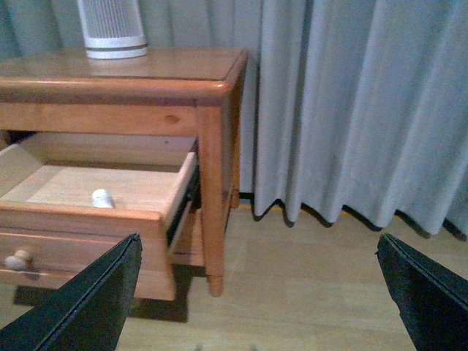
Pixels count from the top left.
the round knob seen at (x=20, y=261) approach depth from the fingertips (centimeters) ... 18
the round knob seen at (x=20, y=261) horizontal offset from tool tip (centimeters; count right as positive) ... -27
